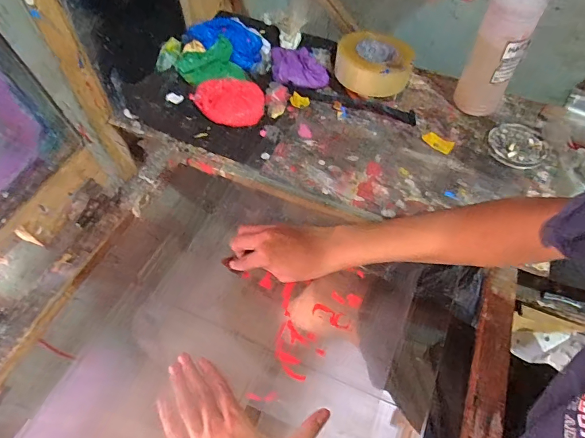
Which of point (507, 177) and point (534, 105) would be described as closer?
point (507, 177)

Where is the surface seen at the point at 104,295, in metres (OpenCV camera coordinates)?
(-0.394, 0.162, 0.878)

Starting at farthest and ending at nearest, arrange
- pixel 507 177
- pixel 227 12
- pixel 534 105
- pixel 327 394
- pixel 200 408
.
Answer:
pixel 327 394, pixel 227 12, pixel 534 105, pixel 507 177, pixel 200 408

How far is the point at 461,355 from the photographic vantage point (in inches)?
20.64

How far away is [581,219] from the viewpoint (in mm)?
323

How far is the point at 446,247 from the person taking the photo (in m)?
0.43

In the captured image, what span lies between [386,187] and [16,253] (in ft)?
1.90

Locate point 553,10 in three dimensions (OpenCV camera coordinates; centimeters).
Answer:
(59.8, -47.6, 85.1)

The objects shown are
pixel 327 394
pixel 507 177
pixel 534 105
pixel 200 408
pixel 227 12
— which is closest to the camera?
pixel 200 408

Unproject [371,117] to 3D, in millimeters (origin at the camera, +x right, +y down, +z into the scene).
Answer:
(148, -187, 718)

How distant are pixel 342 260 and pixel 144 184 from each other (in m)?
0.36

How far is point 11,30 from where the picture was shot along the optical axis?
51.6 cm

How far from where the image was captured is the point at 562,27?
872 mm

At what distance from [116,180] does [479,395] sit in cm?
69.8

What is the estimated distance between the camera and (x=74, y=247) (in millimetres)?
575

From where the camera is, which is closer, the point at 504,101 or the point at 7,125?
the point at 7,125

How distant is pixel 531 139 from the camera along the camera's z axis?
658 millimetres

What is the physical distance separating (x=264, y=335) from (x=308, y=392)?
22.2 centimetres

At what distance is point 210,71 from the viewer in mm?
743

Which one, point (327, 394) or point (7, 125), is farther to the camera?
point (327, 394)

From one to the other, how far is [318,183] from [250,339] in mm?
704

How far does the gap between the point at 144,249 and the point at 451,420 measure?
0.72 meters

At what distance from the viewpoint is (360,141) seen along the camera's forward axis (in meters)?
0.69
